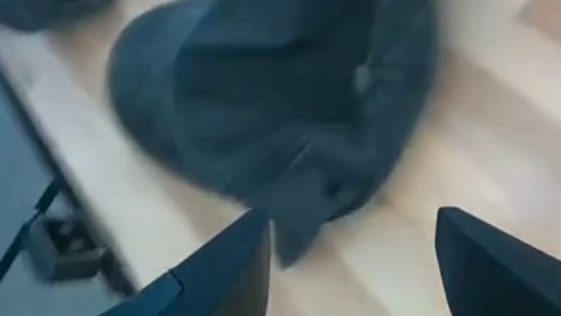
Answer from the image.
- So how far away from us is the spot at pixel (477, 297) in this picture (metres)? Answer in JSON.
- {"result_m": 0.084}
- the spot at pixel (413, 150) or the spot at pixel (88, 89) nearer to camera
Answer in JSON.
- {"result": "spot at pixel (413, 150)"}
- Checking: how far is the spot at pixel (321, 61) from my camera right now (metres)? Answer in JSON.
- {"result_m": 0.277}
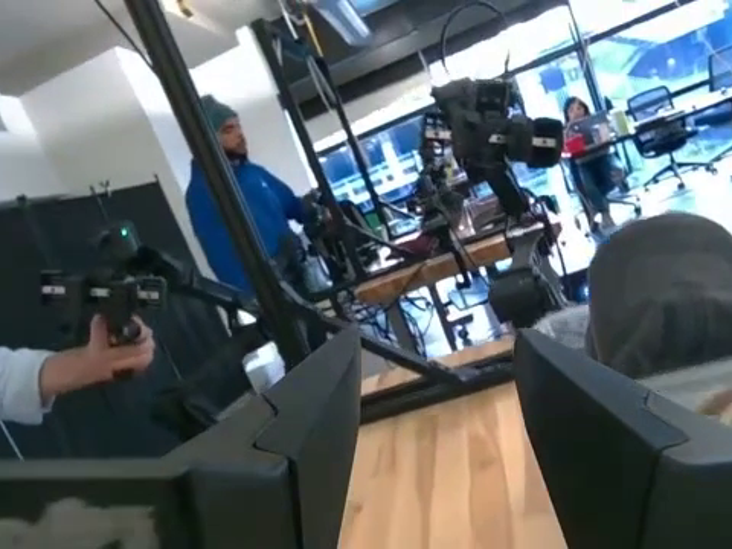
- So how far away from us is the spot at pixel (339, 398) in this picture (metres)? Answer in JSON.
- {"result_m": 0.079}
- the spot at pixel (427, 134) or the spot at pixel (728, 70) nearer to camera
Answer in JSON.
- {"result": "spot at pixel (427, 134)"}
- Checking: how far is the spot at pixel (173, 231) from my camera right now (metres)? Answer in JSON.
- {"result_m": 3.634}
